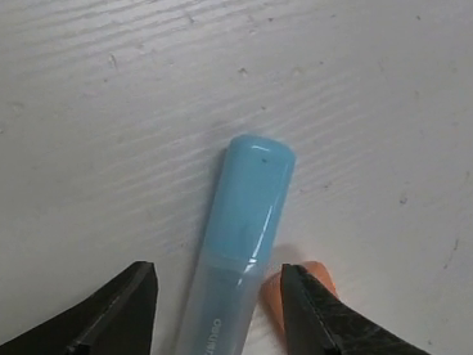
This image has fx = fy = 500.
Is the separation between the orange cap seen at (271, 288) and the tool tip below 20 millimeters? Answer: No.
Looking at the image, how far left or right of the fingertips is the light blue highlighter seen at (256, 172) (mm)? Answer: Right: 13 millimeters.
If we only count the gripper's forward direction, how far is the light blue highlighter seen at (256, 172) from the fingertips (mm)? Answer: About 38 millimeters.
